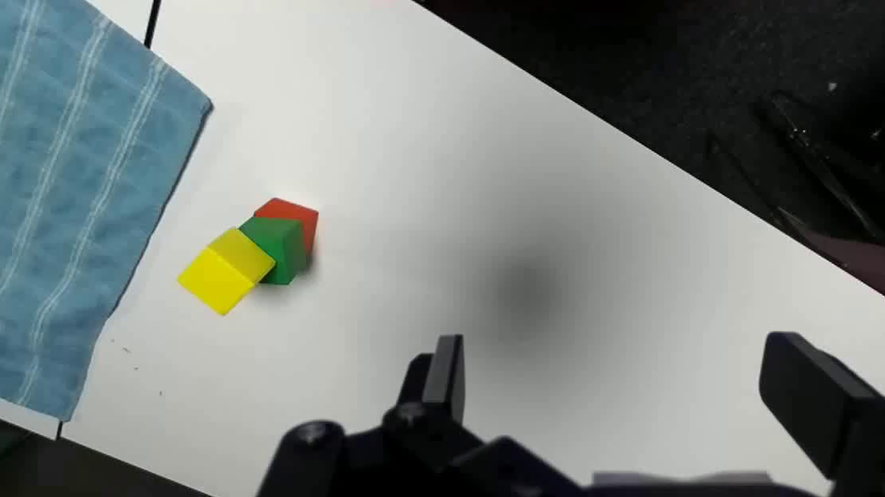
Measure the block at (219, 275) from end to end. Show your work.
True size ≈ 6.5 cm
Opposite edges: (198, 297), (253, 242)
Size in the image = √((253 - 198)² + (297 - 242)²) = 78 px
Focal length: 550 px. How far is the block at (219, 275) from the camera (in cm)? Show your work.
Distance = focal length · true size / size in the image = 550 · 6.5 / 78 = 45.8 cm
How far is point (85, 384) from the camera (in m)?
0.72
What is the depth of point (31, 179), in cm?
58.9
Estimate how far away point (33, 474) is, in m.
1.18
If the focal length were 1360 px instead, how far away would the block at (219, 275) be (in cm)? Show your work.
Distance = focal length · true size / size in the image = 1360 · 6.5 / 78 = 113.3 cm
